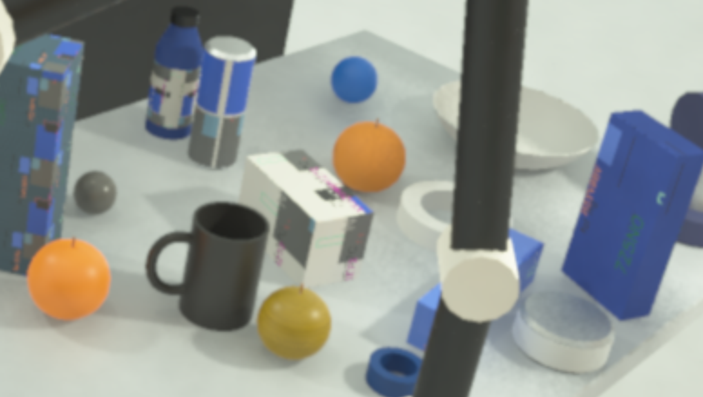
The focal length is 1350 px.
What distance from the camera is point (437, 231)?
1352 mm

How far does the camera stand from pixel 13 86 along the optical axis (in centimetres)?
108.9

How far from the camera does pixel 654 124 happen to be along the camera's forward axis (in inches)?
50.81

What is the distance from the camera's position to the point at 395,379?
1.129 m

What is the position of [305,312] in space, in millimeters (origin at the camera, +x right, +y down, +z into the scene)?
(-38, 94, 1124)

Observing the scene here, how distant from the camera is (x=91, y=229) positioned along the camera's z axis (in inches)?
49.91

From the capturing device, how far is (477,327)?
99.9 cm

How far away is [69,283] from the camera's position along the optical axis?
1.097 m

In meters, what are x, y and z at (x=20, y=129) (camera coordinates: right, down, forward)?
(-0.276, -0.057, 1.108)

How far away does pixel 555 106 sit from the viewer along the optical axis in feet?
5.425

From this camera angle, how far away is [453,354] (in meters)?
1.008

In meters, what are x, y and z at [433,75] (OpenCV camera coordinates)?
(0.105, -0.159, 1.759)
